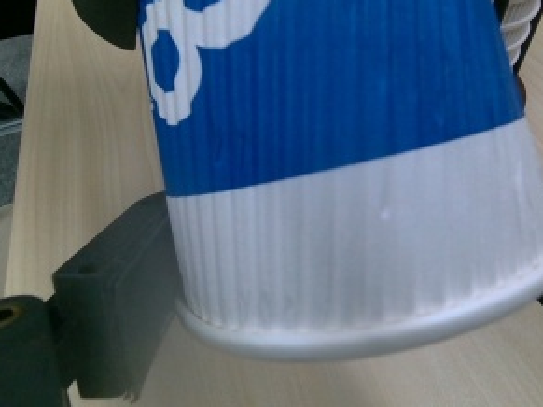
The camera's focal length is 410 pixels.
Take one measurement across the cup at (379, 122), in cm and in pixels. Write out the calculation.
Real span ≈ 5.3 cm
Edge pixels: (162, 158), (517, 100)
Span in the image = sqrt((517 - 162)^2 + (158 - 100)^2) = 360 px
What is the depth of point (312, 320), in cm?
6.7
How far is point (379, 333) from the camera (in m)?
0.055
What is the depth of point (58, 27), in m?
0.349
